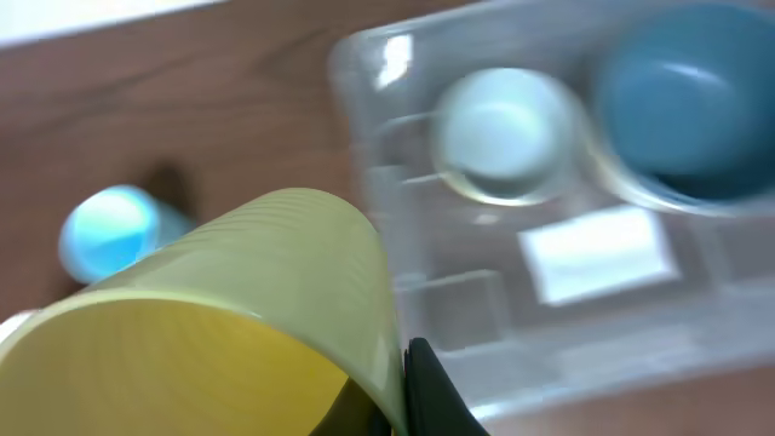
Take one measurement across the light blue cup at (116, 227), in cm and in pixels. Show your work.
Physical size ≈ 12.4 cm
Endpoints: (61, 259), (161, 202)
Size in the image = √((161 - 61)² + (259 - 202)²) = 115 px
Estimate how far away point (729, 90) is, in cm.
33.2
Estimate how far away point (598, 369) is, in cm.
36.1
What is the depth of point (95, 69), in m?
0.458
